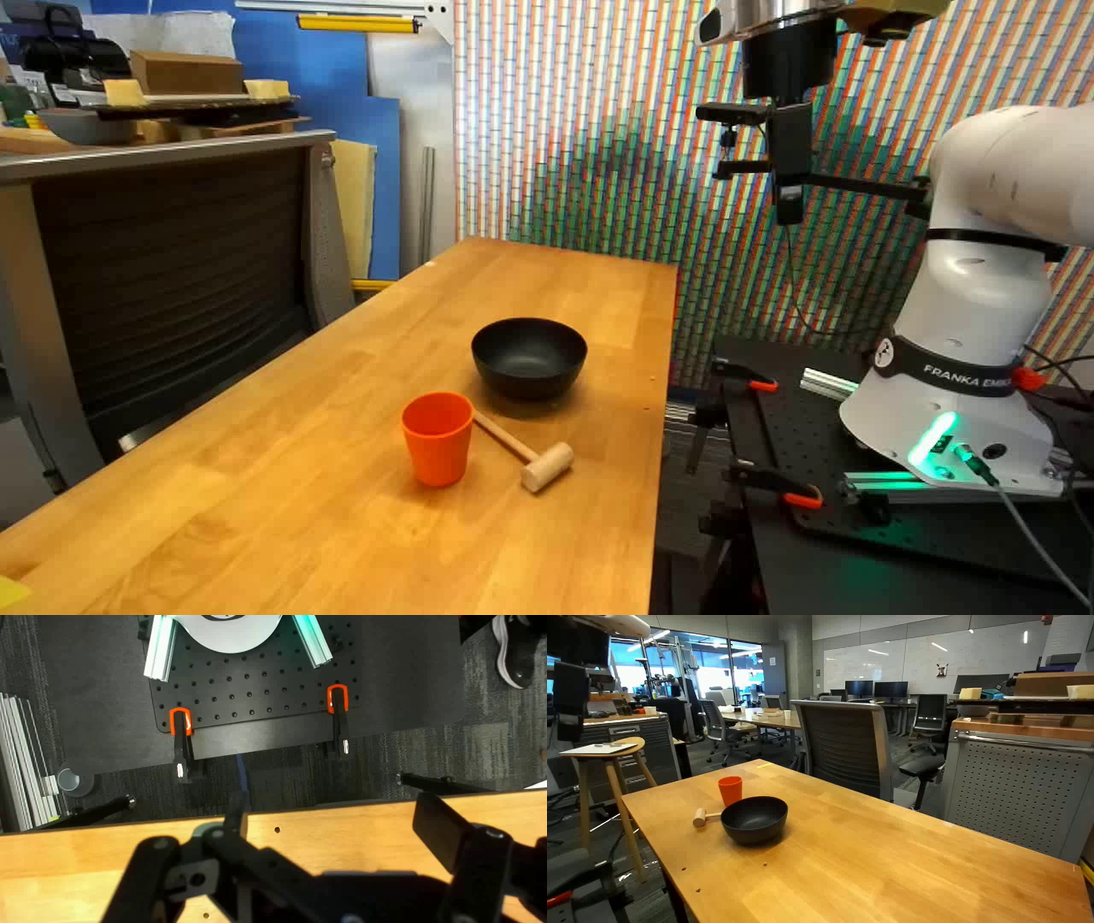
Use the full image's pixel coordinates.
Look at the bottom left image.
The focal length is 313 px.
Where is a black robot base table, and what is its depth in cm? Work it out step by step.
Pixel: (256, 739)
Edges: (53, 694), (462, 694)
Apparent size = 462 - 53 = 409 px
True size ≈ 59.0 cm
Distance from the camera = focal length * true size / apparent size = 313 * 59.0 / 409 = 45.2 cm
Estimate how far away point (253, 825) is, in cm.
48.1
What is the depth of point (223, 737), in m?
0.456
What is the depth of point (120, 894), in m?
0.085
